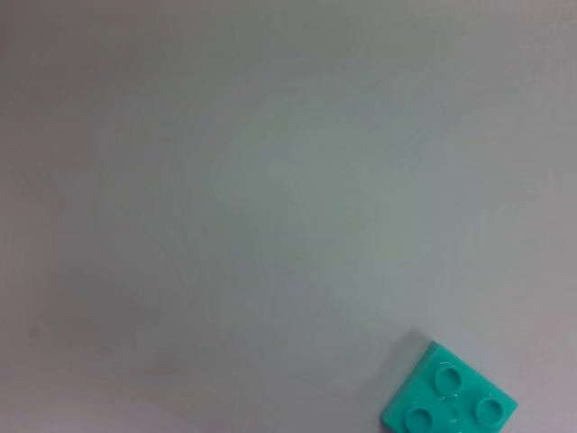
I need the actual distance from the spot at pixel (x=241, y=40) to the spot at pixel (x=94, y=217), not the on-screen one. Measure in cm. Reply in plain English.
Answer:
Roughly 8.4 centimetres in a straight line.
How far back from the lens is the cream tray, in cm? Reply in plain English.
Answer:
I don't see any cream tray in this image.
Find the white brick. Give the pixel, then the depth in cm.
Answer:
I can't find the white brick in this picture.
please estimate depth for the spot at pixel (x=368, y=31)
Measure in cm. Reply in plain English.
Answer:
About 20.2 centimetres from the camera.
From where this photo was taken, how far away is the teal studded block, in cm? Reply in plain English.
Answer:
18.3 centimetres.
